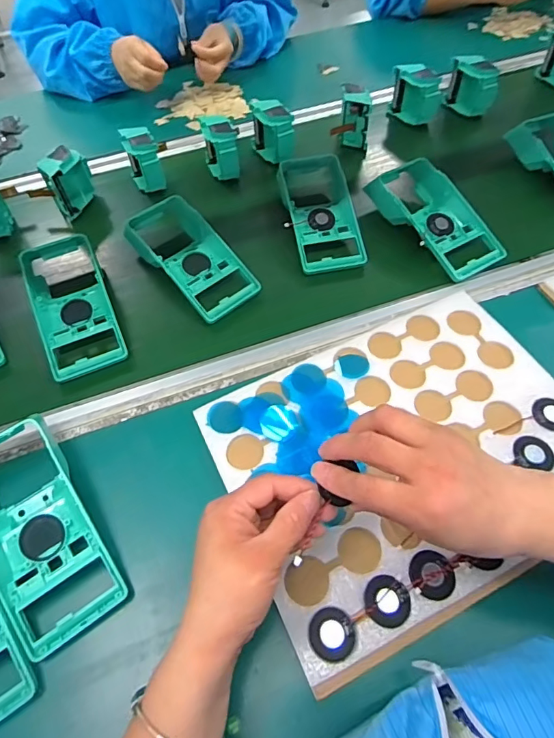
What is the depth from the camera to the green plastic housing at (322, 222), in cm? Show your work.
Opposite edges: (305, 157), (338, 271)
Actual size across the view ≈ 15.7 cm
Apparent size = √((338 - 305)² + (271 - 157)²) = 119 px
Focal length ≈ 470 px
Distance = focal length × actual size / apparent size = 470 × 15.7 / 119 = 62.0 cm
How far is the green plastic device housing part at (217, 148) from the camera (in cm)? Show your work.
Opposite edges: (216, 116), (229, 181)
Actual size across the view ≈ 9.6 cm
Apparent size = √((229 - 216)² + (181 - 116)²) = 66 px
Distance = focal length × actual size / apparent size = 470 × 9.6 / 66 = 68.4 cm
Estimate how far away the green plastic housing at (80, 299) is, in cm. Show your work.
Opposite edges: (52, 241), (93, 372)
Actual size across the view ≈ 15.9 cm
Apparent size = √((93 - 52)² + (372 - 241)²) = 137 px
Distance = focal length × actual size / apparent size = 470 × 15.9 / 137 = 54.5 cm
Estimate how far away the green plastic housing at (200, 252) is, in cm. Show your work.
Opposite edges: (144, 210), (240, 306)
Actual size across the view ≈ 16.7 cm
Apparent size = √((240 - 144)² + (306 - 210)²) = 136 px
Distance = focal length × actual size / apparent size = 470 × 16.7 / 136 = 57.7 cm
